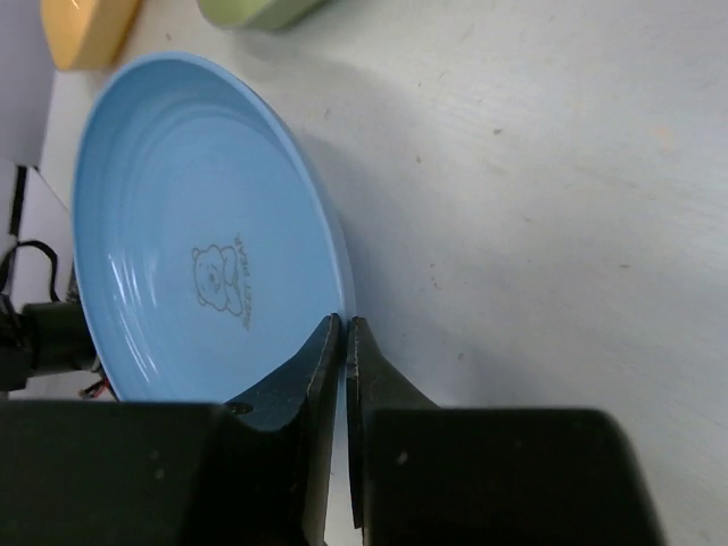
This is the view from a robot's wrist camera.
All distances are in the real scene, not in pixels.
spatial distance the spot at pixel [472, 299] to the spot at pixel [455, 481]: 6.3 inches
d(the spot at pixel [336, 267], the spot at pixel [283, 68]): 6.8 inches
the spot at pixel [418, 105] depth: 8.0 inches
